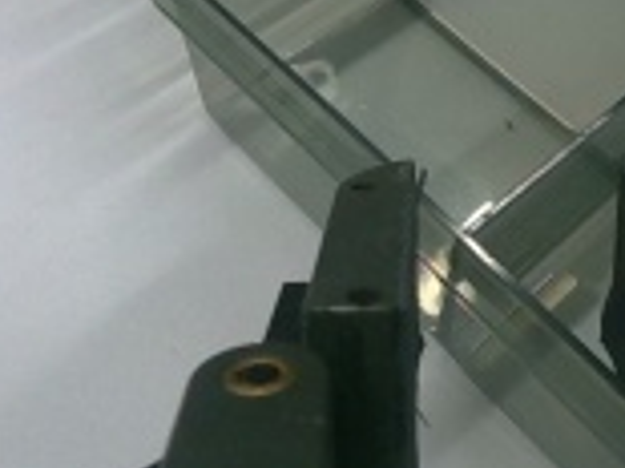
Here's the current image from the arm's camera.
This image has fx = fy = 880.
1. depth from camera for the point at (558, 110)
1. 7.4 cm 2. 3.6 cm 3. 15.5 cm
3
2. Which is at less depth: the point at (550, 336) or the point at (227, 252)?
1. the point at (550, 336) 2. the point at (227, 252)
1
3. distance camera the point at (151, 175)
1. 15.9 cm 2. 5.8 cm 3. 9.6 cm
1
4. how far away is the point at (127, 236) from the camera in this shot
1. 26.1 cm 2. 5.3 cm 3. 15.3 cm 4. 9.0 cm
3
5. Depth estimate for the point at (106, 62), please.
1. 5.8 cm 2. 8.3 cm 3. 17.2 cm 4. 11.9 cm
3
